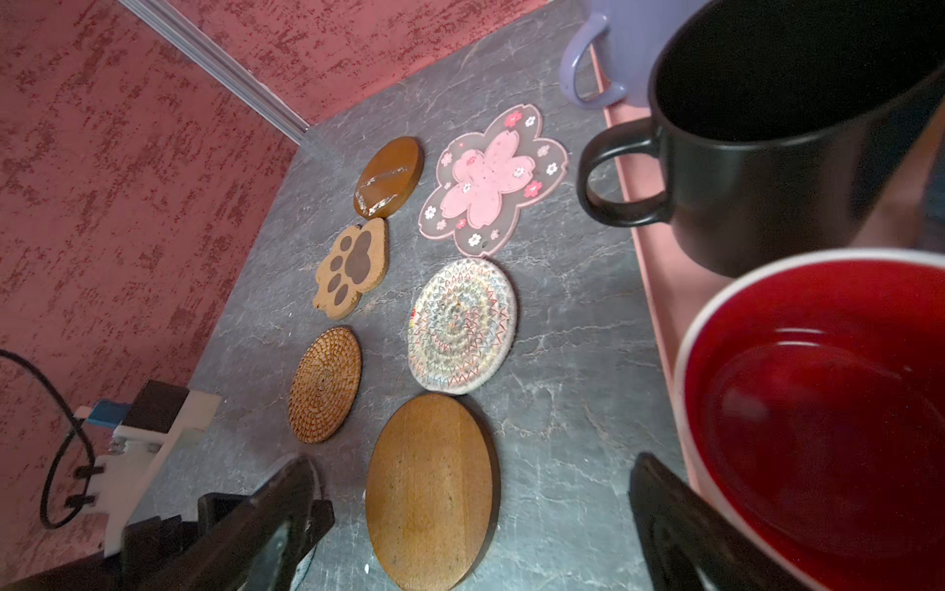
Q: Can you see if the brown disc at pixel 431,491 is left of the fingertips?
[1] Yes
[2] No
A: 1
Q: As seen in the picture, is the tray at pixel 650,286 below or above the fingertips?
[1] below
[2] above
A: 2
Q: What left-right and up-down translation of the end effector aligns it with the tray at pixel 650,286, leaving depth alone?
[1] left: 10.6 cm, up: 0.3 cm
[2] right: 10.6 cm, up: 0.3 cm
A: 2
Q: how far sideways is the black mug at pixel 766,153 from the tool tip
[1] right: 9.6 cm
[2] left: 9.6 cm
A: 1
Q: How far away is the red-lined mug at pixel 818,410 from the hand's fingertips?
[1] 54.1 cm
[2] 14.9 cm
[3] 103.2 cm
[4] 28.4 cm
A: 2
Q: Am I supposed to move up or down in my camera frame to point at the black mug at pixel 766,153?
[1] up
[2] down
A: 1
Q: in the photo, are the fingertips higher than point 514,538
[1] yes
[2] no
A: 1
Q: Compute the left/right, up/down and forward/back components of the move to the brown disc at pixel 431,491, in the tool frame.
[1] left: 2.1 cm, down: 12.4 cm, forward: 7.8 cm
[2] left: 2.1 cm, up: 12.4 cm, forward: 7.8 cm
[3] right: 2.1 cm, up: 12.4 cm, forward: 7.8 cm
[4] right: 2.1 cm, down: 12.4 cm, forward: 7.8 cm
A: 1
